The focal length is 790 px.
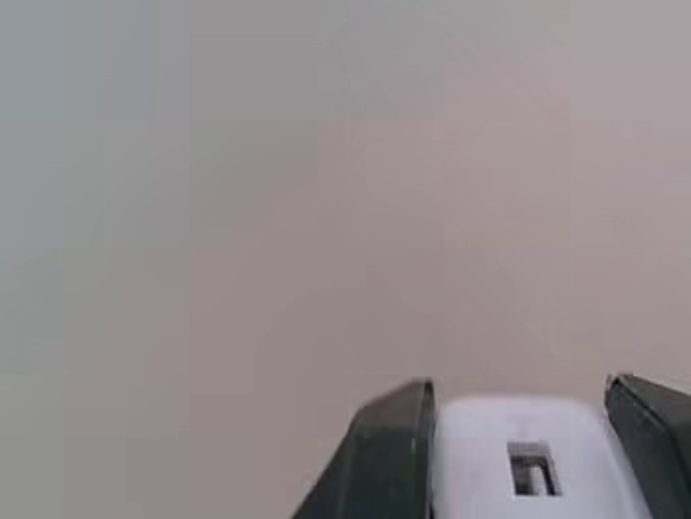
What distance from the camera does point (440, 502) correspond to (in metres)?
0.075

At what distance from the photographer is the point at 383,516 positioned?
67mm

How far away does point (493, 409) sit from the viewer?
9.1 centimetres

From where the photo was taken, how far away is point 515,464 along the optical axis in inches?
3.19

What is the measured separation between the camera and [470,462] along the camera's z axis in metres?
0.081

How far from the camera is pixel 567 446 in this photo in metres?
0.084

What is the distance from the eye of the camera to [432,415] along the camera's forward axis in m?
0.088

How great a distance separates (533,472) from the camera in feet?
0.261
